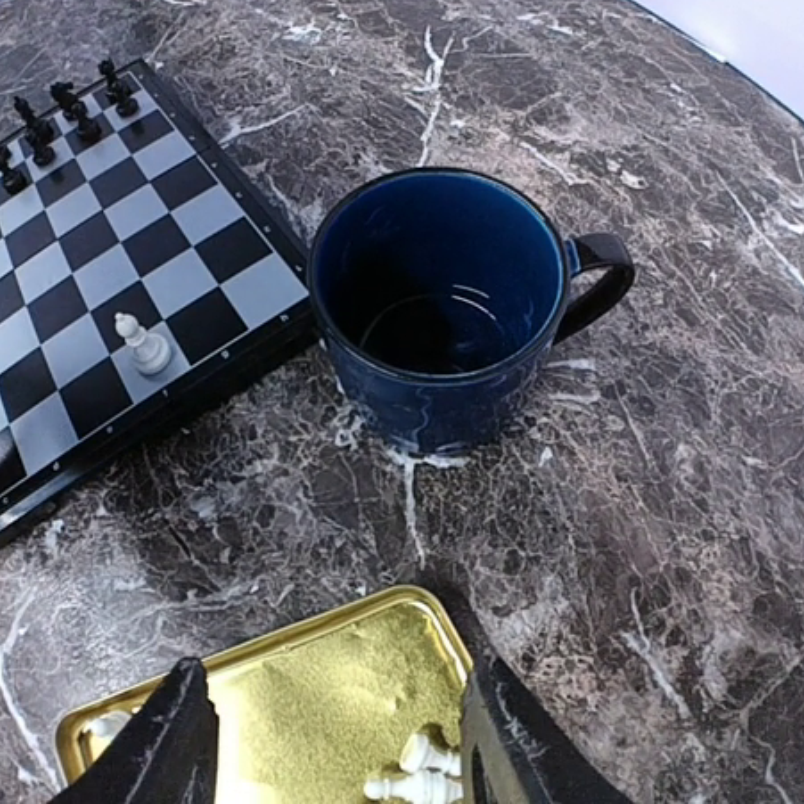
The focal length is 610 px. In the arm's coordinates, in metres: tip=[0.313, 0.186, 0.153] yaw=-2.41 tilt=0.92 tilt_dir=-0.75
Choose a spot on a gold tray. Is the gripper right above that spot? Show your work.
Gold tray: at (319, 701)
Where the gripper would land: (378, 673)
Error right in the picture ≈ -0.024 m
Error up in the picture ≈ -0.012 m
Picture right, in the arm's axes = (cos(yaw), sin(yaw)) = (cos(-2.41), sin(-2.41)) = (-0.744, -0.668)
Picture up, in the arm's axes = (-sin(yaw), cos(yaw)) = (0.668, -0.744)
Move = error right * picture right + error up * picture up = -0.024 * (-0.744, -0.668) + (-0.012) * (0.668, -0.744) = (0.010, 0.025) m
New position = tip + move = (0.313, 0.186) + (0.010, 0.025) = (0.323, 0.211) m
Length of the move = sqrt(0.010^2 + 0.025^2) = 0.027 m
Lined up (within 0.02 m)? 0.027 >= 0.02, so no
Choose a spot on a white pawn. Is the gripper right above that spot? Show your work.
White pawn: at (148, 348)
Where the gripper would land: (378, 673)
Error right in the picture ≈ -0.101 m
Error up in the picture ≈ 0.138 m
Picture right, in the arm's axes = (cos(yaw), sin(yaw)) = (cos(-2.41), sin(-2.41)) = (-0.744, -0.668)
Picture up, in the arm's axes = (-sin(yaw), cos(yaw)) = (0.668, -0.744)
Move = error right * picture right + error up * picture up = -0.101 * (-0.744, -0.668) + 0.138 * (0.668, -0.744) = (0.167, -0.035) m
New position = tip + move = (0.313, 0.186) + (0.167, -0.035) = (0.480, 0.151) m
Length of the move = sqrt(0.167^2 + (-0.035)^2) = 0.171 m
Lined up (within 0.02 m)? 0.171 >= 0.02, so no
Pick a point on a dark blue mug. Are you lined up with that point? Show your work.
Dark blue mug: at (443, 273)
Where the gripper would land: (378, 673)
Error right in the picture ≈ 0.033 m
Error up in the picture ≈ 0.163 m
Picture right, in the arm's axes = (cos(yaw), sin(yaw)) = (cos(-2.41), sin(-2.41)) = (-0.744, -0.668)
Picture up, in the arm's axes = (-sin(yaw), cos(yaw)) = (0.668, -0.744)
Move = error right * picture right + error up * picture up = 0.033 * (-0.744, -0.668) + 0.163 * (0.668, -0.744) = (0.084, -0.143) m
New position = tip + move = (0.313, 0.186) + (0.084, -0.143) = (0.397, 0.043) m
Length of the move = sqrt(0.084^2 + (-0.143)^2) = 0.166 m
Lined up (within 0.02 m)? 0.166 >= 0.02, so no
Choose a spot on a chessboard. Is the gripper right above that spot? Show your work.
Chessboard: at (18, 389)
Where the gripper would land: (378, 673)
Error right in the picture ≈ -0.177 m
Error up in the picture ≈ 0.124 m
Picture right, in the arm's axes = (cos(yaw), sin(yaw)) = (cos(-2.41), sin(-2.41)) = (-0.744, -0.668)
Picture up, in the arm's axes = (-sin(yaw), cos(yaw)) = (0.668, -0.744)
Move = error right * picture right + error up * picture up = -0.177 * (-0.744, -0.668) + 0.124 * (0.668, -0.744) = (0.215, 0.026) m
New position = tip + move = (0.313, 0.186) + (0.215, 0.026) = (0.528, 0.212) m
Length of the move = sqrt(0.215^2 + 0.026^2) = 0.217 m
Lined up (within 0.02 m)? 0.217 >= 0.02, so no
